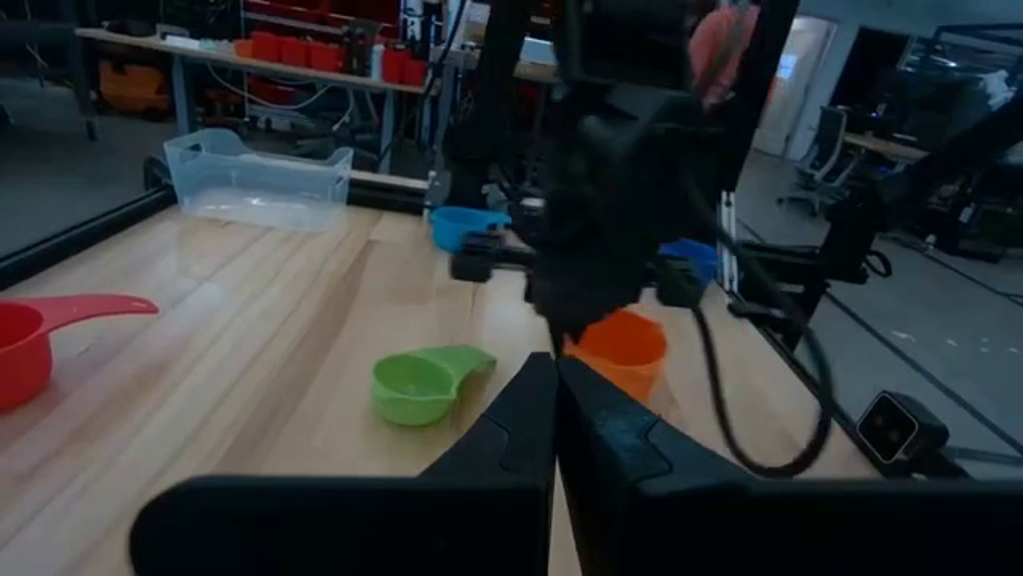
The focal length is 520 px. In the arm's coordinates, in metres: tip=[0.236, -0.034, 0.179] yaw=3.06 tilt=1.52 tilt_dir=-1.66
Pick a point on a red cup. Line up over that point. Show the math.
Red cup: at (34, 317)
Spot straight below the gripper: below the picture
Gap right in the picture ~ -0.305 m
Gap up in the picture ~ 0.210 m
Picture right, in the arm's axes = (cos(yaw), sin(yaw)) = (cos(3.06), sin(3.06)) = (-0.997, 0.082)
Picture up, in the arm's axes = (-sin(yaw), cos(yaw)) = (-0.082, -0.997)
Move = gap right * picture right + gap up * picture up = -0.305 * (-0.997, 0.082) + 0.210 * (-0.082, -0.997) = (0.287, -0.234) m
Goal = tip + move = (0.236, -0.034) + (0.287, -0.234) = (0.523, -0.268) m
Length of the move = sqrt(0.287**2 + (-0.234)**2) = 0.370 m
Lined up already (within 0.02 m)? 0.370 >= 0.02, so no
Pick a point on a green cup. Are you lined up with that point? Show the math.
Green cup: at (421, 375)
Spot straight below the gripper: below the picture
Gap right in the picture ~ -0.052 m
Gap up in the picture ~ 0.237 m
Picture right, in the arm's axes = (cos(yaw), sin(yaw)) = (cos(3.06), sin(3.06)) = (-0.997, 0.082)
Picture up, in the arm's axes = (-sin(yaw), cos(yaw)) = (-0.082, -0.997)
Move = gap right * picture right + gap up * picture up = -0.052 * (-0.997, 0.082) + 0.237 * (-0.082, -0.997) = (0.032, -0.241) m
Goal = tip + move = (0.236, -0.034) + (0.032, -0.241) = (0.268, -0.275) m
Length of the move = sqrt(0.032**2 + (-0.241)**2) = 0.243 m
Lined up (within 0.02 m)? 0.243 >= 0.02, so no
